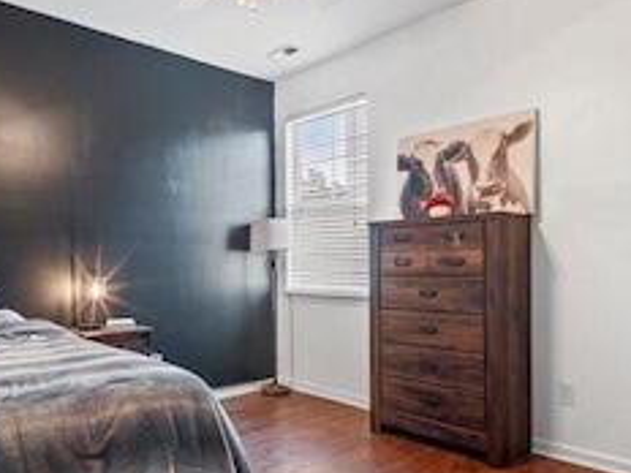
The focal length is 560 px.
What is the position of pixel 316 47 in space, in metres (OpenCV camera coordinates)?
(-0.04, -1.33, 4.07)

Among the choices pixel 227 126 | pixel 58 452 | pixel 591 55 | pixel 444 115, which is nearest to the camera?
pixel 58 452

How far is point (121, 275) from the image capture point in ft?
12.0

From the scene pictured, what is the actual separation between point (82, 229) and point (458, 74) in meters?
2.54

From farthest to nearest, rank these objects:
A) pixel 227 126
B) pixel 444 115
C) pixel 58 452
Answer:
1. pixel 227 126
2. pixel 444 115
3. pixel 58 452

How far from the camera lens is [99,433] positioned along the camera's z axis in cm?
141

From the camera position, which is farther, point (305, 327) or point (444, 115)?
point (305, 327)

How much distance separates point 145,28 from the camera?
3.61 meters

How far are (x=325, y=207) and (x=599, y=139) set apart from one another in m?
1.96

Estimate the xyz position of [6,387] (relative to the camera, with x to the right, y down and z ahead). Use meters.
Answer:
(-0.87, 0.43, 1.45)

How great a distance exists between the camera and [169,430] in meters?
1.53

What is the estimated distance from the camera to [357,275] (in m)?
4.10

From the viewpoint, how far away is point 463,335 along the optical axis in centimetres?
299

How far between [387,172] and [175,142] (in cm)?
154

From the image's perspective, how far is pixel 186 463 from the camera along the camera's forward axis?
1543 millimetres

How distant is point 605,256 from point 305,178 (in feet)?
7.45

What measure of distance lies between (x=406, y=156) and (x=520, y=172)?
782 millimetres

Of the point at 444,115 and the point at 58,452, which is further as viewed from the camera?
the point at 444,115

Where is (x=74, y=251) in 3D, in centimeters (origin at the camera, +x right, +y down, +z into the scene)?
(-159, 11, 345)

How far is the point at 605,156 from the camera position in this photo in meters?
2.93

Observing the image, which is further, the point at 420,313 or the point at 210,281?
the point at 210,281

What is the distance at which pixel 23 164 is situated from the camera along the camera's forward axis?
3.24m

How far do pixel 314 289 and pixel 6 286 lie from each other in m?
2.16
